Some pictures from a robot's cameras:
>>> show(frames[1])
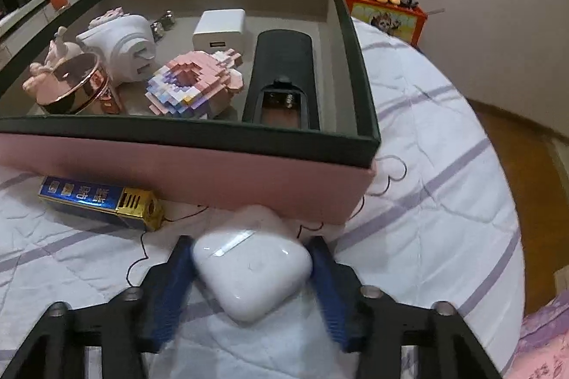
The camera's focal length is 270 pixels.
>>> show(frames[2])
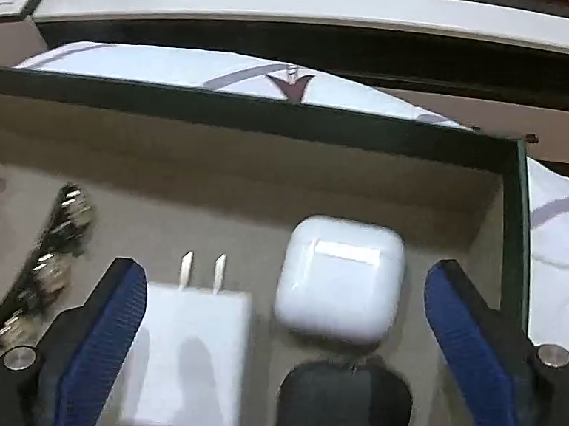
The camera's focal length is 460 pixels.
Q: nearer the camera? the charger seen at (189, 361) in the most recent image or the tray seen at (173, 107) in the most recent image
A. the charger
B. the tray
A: A
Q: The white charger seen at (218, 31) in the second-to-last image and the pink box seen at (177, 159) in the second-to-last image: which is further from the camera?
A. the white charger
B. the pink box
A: A
